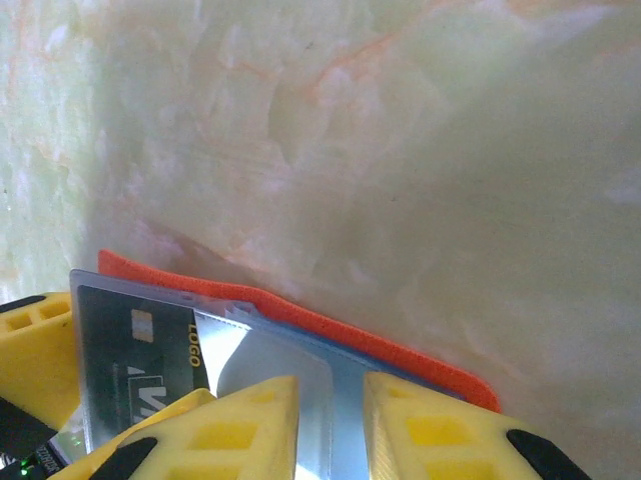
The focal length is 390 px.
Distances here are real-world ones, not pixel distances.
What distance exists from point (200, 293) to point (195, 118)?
0.06 m

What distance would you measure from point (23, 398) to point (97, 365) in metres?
0.03

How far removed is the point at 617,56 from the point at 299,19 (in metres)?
0.07

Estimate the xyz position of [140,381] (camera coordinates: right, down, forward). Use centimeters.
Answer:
(-6.5, 5.0, 13.8)

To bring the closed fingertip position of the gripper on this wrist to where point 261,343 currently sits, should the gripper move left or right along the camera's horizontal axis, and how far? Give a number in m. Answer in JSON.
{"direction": "left", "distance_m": 0.019}

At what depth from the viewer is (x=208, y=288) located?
0.13m

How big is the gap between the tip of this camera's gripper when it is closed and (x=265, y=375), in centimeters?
2.7

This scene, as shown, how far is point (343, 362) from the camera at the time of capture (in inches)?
3.94

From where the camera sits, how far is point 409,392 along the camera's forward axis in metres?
0.08

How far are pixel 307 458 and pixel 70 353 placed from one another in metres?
0.11

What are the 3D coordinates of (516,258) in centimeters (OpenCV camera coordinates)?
(3.7, 0.3, 7.5)

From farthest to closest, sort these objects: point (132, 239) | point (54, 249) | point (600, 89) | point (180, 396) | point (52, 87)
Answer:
point (54, 249)
point (52, 87)
point (132, 239)
point (180, 396)
point (600, 89)

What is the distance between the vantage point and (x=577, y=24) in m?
0.06

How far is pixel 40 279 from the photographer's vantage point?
0.838 feet

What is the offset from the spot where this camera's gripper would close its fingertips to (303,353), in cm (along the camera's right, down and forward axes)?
(-0.7, -0.6, 1.2)

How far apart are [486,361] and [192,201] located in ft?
0.34

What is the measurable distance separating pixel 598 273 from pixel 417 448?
0.04m

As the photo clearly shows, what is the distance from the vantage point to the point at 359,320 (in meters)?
0.10

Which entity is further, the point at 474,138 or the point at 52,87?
the point at 52,87

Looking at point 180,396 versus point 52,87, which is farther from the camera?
point 52,87

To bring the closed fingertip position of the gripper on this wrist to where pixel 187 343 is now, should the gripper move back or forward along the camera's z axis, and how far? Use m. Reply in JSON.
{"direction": "forward", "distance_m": 0.032}

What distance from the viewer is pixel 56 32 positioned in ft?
0.60

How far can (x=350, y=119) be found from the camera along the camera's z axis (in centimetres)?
9.2

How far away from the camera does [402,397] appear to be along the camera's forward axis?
0.252 ft

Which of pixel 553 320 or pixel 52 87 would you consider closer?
pixel 553 320

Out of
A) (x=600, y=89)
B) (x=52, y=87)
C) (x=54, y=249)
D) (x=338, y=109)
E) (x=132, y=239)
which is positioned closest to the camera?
(x=600, y=89)

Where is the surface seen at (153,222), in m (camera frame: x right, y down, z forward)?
(-0.067, -0.007, 0.154)
